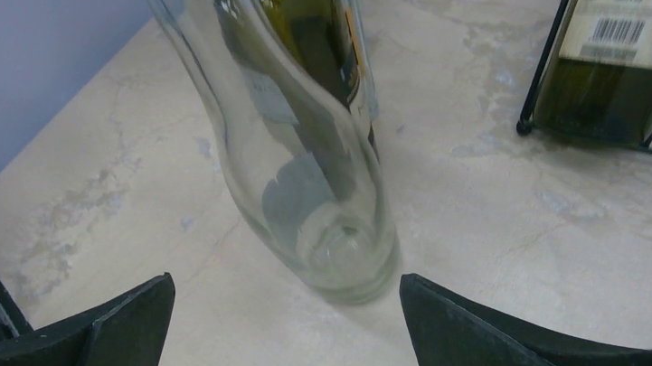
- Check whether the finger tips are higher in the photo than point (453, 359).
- Yes.
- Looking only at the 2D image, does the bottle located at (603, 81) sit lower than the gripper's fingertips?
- No.
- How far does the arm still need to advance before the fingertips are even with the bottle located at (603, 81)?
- The bottle located at (603, 81): 148 millimeters.
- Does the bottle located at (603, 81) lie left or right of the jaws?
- Right, no doubt.
